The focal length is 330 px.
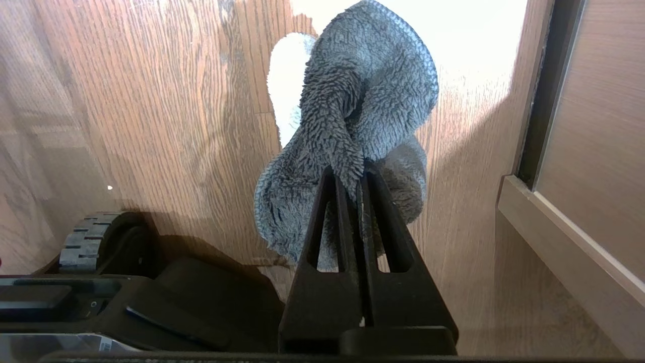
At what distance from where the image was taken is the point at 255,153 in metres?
0.463

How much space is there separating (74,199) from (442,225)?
583 mm

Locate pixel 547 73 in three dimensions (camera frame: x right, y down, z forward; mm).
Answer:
(274, -135, 392)

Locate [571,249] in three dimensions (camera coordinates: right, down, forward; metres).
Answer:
(0.274, 0.072, 0.354)

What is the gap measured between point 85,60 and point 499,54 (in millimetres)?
523

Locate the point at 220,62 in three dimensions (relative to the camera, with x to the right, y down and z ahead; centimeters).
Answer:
(-12.9, -15.2, 40.7)

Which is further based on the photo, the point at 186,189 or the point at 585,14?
the point at 186,189

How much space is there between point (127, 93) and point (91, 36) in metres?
0.074

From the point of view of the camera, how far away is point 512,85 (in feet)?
1.366

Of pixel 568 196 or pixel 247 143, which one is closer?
pixel 568 196

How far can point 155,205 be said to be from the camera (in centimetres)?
50.9

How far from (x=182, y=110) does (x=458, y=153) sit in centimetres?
38.6

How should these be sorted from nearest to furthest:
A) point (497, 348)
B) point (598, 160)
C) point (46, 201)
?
point (598, 160)
point (46, 201)
point (497, 348)

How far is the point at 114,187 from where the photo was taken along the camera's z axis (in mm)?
496

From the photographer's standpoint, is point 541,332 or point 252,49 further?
point 541,332

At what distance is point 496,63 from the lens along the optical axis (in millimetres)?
405

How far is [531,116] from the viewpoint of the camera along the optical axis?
431mm

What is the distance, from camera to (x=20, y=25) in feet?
1.292

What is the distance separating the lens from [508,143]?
451 mm

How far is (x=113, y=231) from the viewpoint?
17.50 inches

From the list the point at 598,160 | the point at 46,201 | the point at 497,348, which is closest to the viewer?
the point at 598,160

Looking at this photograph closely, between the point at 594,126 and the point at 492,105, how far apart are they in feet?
0.400

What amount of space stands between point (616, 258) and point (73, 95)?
0.660 m
